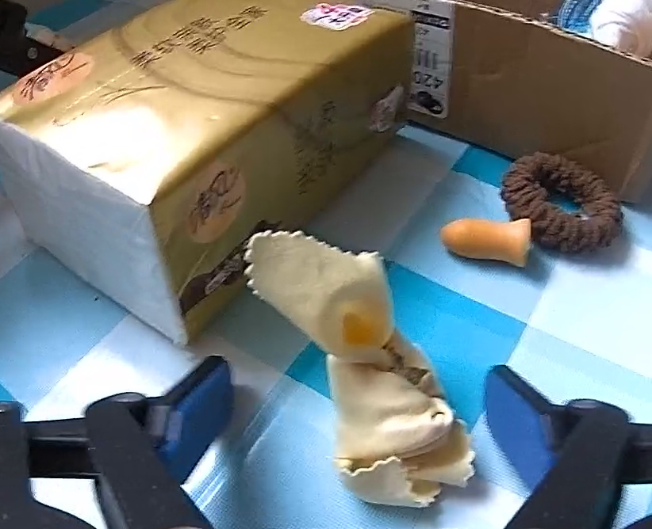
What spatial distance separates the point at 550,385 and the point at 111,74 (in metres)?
0.168

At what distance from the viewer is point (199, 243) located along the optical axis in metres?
0.157

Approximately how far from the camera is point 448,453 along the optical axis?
12.5 centimetres

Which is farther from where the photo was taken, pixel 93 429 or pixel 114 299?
pixel 114 299

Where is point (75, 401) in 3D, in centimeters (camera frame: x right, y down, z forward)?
(-7.6, 4.2, 16.5)

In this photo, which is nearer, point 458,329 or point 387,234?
point 458,329

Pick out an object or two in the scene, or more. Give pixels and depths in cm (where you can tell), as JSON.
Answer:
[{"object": "crumpled yellow cloth", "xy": [381, 374], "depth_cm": 12.3}, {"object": "brown scrunchie", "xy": [563, 200]}, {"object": "gold tissue pack", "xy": [222, 105], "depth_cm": 16.0}, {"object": "cardboard box", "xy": [539, 66], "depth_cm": 20.1}]

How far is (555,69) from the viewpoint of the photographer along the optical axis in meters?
0.198

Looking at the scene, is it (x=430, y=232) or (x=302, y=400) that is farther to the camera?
(x=430, y=232)

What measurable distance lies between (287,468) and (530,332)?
87 mm

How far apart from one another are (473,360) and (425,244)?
0.050 meters

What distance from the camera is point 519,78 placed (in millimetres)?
210

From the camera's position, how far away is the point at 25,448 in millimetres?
78

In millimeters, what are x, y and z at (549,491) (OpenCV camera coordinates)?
(28, 29, 67)

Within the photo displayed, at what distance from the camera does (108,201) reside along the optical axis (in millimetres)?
145

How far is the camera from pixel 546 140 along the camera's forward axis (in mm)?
221

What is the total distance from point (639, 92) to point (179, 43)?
0.163 m

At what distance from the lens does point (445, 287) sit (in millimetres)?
194
